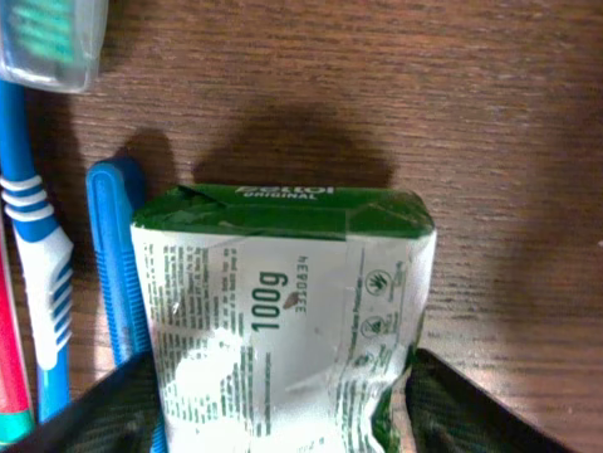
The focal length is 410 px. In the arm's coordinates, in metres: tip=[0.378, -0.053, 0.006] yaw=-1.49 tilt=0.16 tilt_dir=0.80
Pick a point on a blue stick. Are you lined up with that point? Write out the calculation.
Blue stick: at (117, 252)
Going straight down, the gripper lands at: (281, 372)
Error right in the picture: about -0.039 m
Error up in the picture: about 0.027 m
Picture right, in the arm's axes = (cos(yaw), sin(yaw)) = (cos(-1.49), sin(-1.49)) = (0.081, -0.997)
Picture up, in the arm's axes = (-sin(yaw), cos(yaw)) = (0.997, 0.081)
Move = error right * picture right + error up * picture up = -0.039 * (0.081, -0.997) + 0.027 * (0.997, 0.081) = (0.024, 0.041) m
Target = tip + move = (0.378, -0.053) + (0.024, 0.041) = (0.402, -0.012) m
Length of the move = sqrt(0.024^2 + 0.041^2) = 0.048 m
Lined up (within 0.02 m)? 0.048 >= 0.02, so no
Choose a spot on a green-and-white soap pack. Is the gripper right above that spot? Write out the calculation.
Green-and-white soap pack: at (285, 302)
Going straight down, the gripper lands at: (281, 372)
Error right in the picture: about 0.002 m
Error up in the picture: about 0.027 m
Picture right, in the arm's axes = (cos(yaw), sin(yaw)) = (cos(-1.49), sin(-1.49)) = (0.081, -0.997)
Picture up, in the arm's axes = (-sin(yaw), cos(yaw)) = (0.997, 0.081)
Move = error right * picture right + error up * picture up = 0.002 * (0.081, -0.997) + 0.027 * (0.997, 0.081) = (0.027, 0.000) m
Target = tip + move = (0.378, -0.053) + (0.027, 0.000) = (0.405, -0.053) m
Length of the move = sqrt(0.027^2 + 0.000^2) = 0.027 m
Lined up (within 0.02 m)? 0.027 >= 0.02, so no
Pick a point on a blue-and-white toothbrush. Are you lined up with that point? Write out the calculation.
Blue-and-white toothbrush: at (32, 239)
Going straight down, the gripper lands at: (281, 372)
Error right in the picture: about -0.059 m
Error up in the picture: about 0.029 m
Picture right, in the arm's axes = (cos(yaw), sin(yaw)) = (cos(-1.49), sin(-1.49)) = (0.081, -0.997)
Picture up, in the arm's axes = (-sin(yaw), cos(yaw)) = (0.997, 0.081)
Move = error right * picture right + error up * picture up = -0.059 * (0.081, -0.997) + 0.029 * (0.997, 0.081) = (0.024, 0.061) m
Target = tip + move = (0.378, -0.053) + (0.024, 0.061) = (0.402, 0.008) m
Length of the move = sqrt(0.024^2 + 0.061^2) = 0.066 m
Lined up (within 0.02 m)? 0.066 >= 0.02, so no
